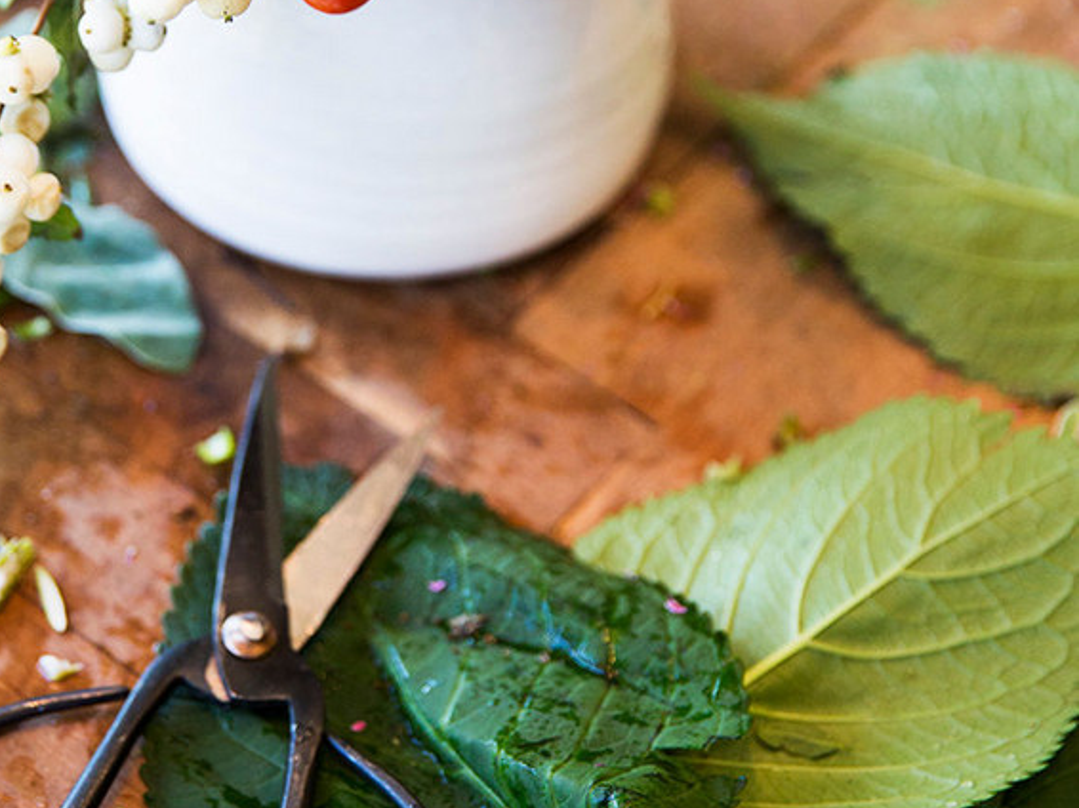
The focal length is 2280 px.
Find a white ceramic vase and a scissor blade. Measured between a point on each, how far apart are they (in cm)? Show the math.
White ceramic vase: pixel (418, 98), depth ≈ 46.8 cm
Scissor blade: pixel (347, 536), depth ≈ 46.7 cm
Offset in the image plane ≈ 9.1 cm
Depth offset = 46.8 - 46.7 = 0.1 cm
Straight-line distance = √(offset in the image plane² + depth offset²) = √(9.1² + 0.1²) = 9.1 cm
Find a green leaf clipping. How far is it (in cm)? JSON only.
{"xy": [500, 723], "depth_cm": 43.2}
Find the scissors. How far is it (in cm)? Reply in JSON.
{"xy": [229, 681], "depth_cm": 43.7}
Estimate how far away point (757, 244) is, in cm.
54.7
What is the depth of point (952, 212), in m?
0.537
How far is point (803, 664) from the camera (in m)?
0.451
